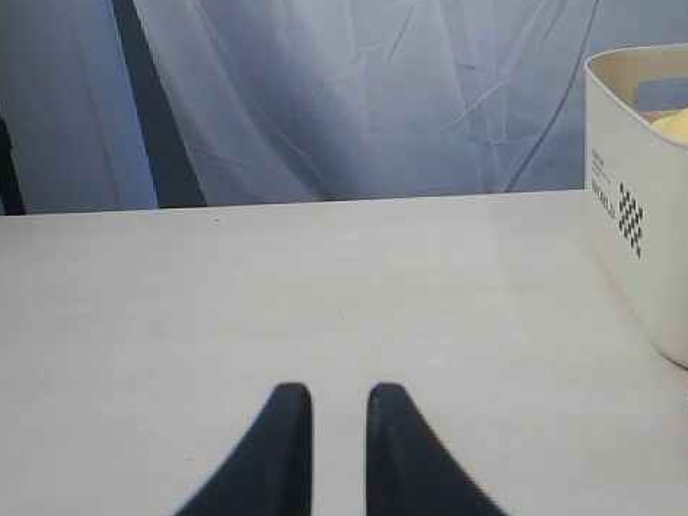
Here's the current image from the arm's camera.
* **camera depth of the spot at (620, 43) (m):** 0.730
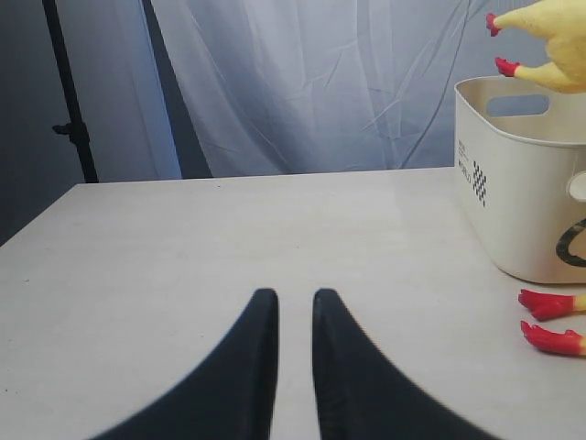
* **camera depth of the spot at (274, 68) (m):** 0.803
